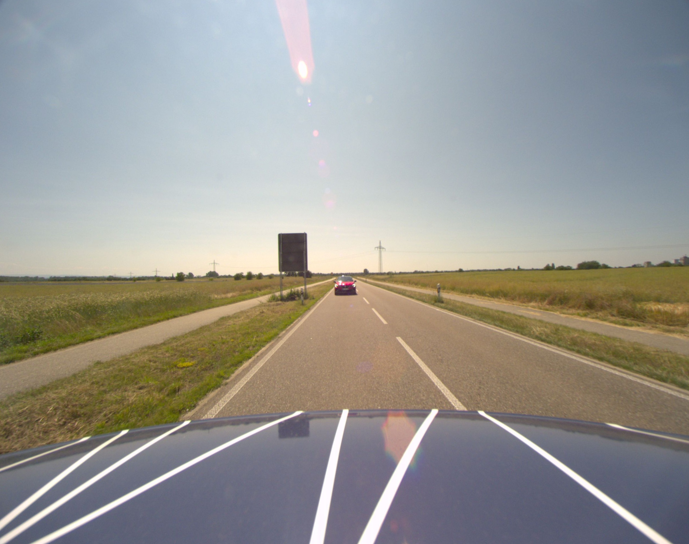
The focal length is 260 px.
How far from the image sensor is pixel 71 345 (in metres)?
8.09

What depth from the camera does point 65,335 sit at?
9.11 m

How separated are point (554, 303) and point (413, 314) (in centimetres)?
956

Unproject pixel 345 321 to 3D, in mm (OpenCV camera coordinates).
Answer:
(24, 1821, 9620)

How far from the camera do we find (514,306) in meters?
16.1

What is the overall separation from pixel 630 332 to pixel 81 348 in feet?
59.1

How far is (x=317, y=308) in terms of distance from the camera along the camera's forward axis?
13.9 meters

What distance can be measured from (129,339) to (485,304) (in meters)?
18.3

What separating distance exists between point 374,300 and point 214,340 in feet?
37.3

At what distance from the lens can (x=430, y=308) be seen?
516 inches

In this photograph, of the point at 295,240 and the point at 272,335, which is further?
the point at 295,240

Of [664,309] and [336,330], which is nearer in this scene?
[336,330]

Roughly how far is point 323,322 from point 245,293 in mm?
19816

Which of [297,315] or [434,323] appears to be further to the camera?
[297,315]

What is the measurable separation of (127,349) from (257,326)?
368 cm

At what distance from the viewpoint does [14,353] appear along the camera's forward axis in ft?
23.0

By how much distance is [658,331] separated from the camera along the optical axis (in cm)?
856

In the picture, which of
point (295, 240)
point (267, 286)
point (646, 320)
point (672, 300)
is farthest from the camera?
point (267, 286)

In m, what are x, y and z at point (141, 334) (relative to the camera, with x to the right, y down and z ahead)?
(-7.54, 2.33, 9.80)

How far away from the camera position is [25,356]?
23.1 feet

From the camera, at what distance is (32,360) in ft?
22.6

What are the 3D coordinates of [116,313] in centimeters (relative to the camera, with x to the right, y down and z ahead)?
(-1048, 191, 1217)

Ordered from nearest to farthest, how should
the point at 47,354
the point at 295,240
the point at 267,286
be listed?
1. the point at 47,354
2. the point at 295,240
3. the point at 267,286
